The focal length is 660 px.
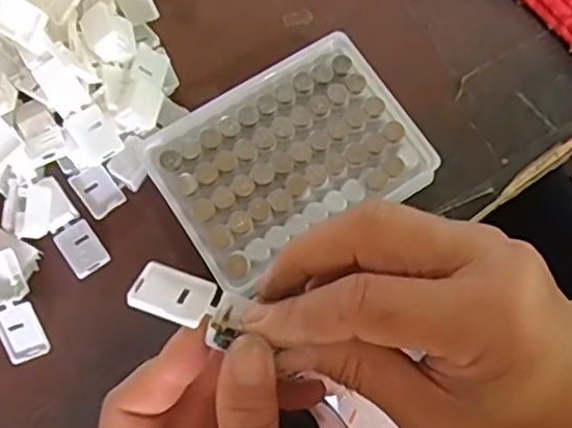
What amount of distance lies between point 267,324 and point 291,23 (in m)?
0.23

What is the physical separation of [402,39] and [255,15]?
0.09 meters

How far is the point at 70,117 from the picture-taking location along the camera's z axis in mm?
335

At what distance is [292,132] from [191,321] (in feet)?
0.47

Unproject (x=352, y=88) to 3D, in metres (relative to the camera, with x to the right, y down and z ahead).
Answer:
(0.035, -0.067, 0.350)

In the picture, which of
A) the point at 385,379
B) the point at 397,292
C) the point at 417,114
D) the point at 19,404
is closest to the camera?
the point at 397,292

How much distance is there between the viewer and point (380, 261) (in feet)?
0.70

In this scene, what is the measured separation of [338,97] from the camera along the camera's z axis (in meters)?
0.35

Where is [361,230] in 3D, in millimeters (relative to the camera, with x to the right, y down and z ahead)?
(24, 5, 212)

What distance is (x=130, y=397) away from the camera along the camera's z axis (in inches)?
8.93

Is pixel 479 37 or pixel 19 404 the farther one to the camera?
pixel 479 37

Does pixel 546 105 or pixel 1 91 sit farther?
pixel 546 105

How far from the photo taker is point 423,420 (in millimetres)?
219

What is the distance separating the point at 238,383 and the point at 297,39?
235mm

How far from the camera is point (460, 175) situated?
364 mm

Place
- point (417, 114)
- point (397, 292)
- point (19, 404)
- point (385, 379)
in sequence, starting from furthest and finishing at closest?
point (417, 114) > point (19, 404) > point (385, 379) > point (397, 292)

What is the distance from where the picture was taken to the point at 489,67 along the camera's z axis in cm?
38.5

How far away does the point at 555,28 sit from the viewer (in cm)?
39.4

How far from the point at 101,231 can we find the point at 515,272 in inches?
8.92

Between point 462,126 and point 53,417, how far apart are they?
0.27 metres

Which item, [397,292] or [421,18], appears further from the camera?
[421,18]

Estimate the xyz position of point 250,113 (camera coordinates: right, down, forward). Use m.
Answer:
(-0.018, -0.052, 0.342)

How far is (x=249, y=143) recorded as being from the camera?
0.34 metres
